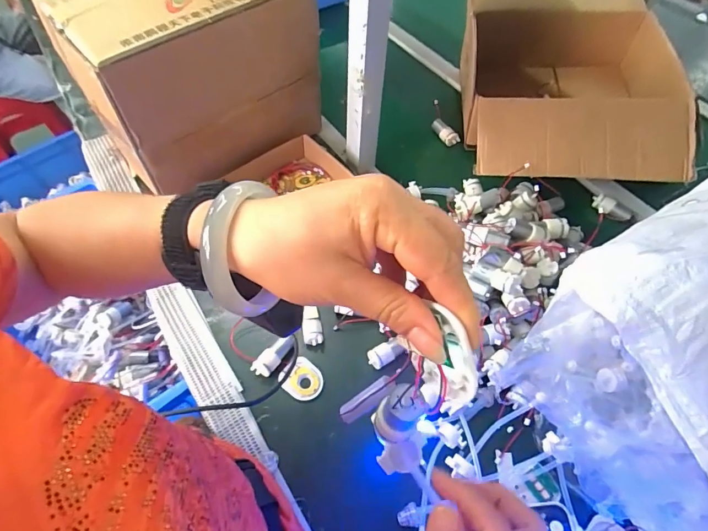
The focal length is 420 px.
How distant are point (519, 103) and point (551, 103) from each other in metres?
0.05

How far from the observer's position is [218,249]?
0.21 metres

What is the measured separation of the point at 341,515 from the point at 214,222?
0.43 meters

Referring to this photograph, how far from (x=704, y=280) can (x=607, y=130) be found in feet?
1.23

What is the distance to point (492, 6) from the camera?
36.10 inches

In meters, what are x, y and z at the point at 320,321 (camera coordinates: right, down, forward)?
(-0.049, 0.080, 0.591)

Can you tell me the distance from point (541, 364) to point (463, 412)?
4.45 inches

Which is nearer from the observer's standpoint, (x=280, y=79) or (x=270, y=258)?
(x=270, y=258)

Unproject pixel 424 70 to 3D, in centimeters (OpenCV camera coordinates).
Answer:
(16.4, -46.1, 99.2)

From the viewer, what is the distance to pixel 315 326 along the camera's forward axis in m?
0.59

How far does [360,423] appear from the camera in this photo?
537 mm

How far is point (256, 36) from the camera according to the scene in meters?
0.60

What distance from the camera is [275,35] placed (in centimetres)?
61.2

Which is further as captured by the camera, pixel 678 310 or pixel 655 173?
pixel 655 173

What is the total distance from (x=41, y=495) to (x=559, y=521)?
0.51 m

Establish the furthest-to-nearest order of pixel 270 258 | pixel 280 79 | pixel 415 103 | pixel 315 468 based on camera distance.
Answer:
pixel 415 103 > pixel 280 79 > pixel 315 468 > pixel 270 258

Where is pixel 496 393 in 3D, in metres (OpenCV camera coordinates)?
(0.183, 0.167, 0.550)

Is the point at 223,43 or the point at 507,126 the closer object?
the point at 223,43

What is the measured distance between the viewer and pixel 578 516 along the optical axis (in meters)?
0.49

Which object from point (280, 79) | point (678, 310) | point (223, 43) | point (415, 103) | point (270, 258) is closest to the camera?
point (270, 258)

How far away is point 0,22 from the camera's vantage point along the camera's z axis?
1.31m

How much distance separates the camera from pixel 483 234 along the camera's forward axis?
59.9 cm

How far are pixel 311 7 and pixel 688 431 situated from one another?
0.70 metres
